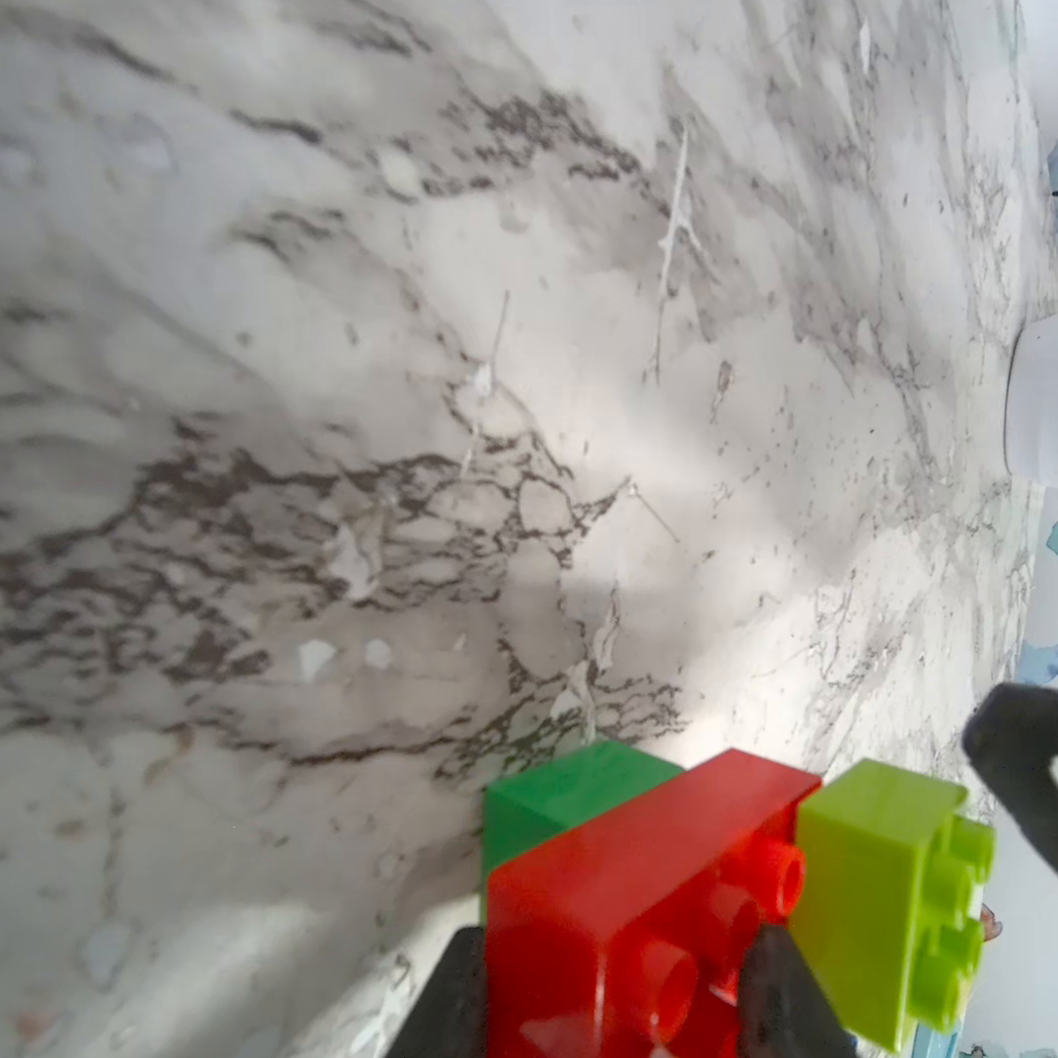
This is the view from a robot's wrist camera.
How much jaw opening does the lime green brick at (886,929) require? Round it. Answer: 2 cm
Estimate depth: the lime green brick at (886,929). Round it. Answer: 9 cm
